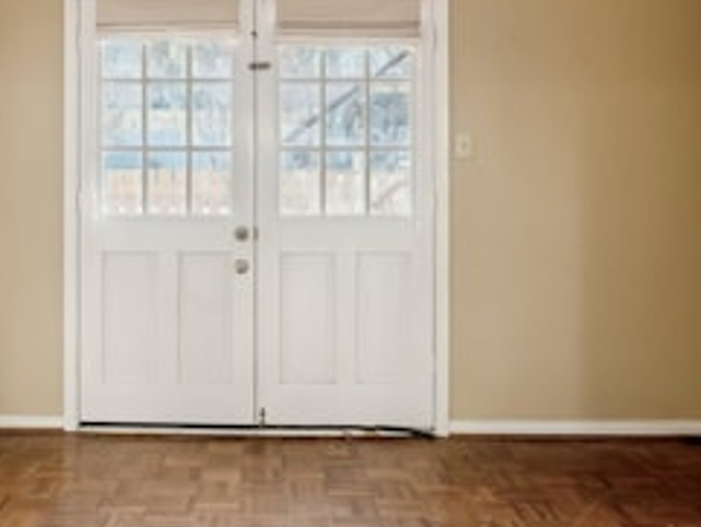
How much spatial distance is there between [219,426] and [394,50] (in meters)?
1.89

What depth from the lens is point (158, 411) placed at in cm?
475

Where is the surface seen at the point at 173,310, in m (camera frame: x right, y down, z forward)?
(-0.82, 0.21, 4.70)

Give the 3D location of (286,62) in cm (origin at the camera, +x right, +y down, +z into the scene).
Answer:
(-30, -91, 461)

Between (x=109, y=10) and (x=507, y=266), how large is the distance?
84.6 inches

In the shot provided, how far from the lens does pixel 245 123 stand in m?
4.62

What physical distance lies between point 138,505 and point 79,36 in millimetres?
2089

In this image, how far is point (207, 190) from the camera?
4.65 meters

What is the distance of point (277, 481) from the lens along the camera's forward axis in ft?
13.4

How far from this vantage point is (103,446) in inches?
176

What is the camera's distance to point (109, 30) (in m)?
4.53

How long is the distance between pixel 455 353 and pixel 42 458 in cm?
187

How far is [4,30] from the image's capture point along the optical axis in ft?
14.8

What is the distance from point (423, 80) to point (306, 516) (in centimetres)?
204

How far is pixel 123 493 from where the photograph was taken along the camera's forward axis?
3.87 m

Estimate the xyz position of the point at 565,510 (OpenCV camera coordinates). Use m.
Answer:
(0.75, 0.86, 3.84)

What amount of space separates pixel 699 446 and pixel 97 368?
2.69 metres

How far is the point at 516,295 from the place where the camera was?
15.8ft
